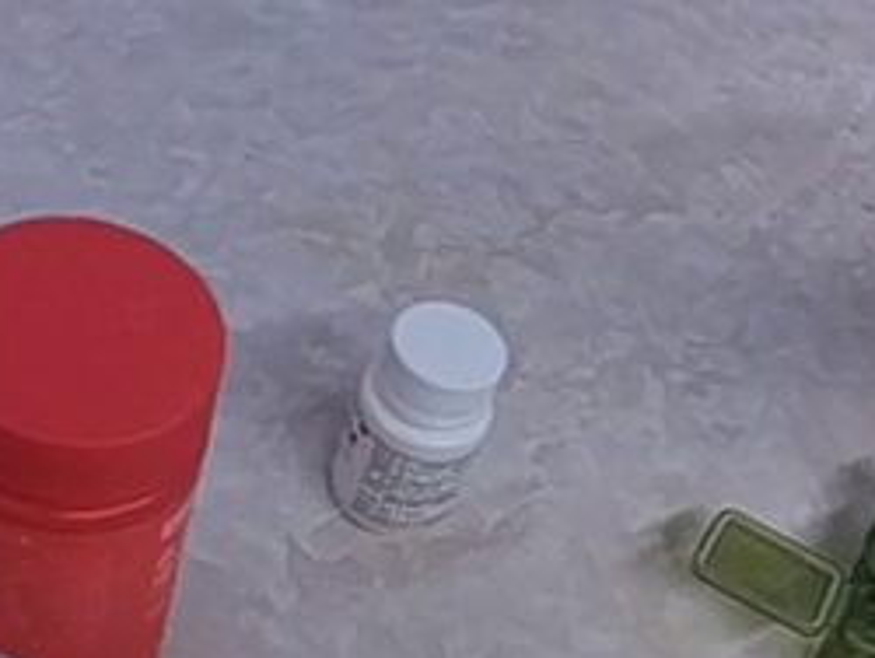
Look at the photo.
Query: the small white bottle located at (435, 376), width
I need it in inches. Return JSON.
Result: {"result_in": 1.2}
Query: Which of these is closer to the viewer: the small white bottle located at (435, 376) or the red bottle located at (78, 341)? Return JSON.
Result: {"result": "red bottle"}
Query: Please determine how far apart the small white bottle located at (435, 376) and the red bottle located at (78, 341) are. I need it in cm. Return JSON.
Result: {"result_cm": 10.6}
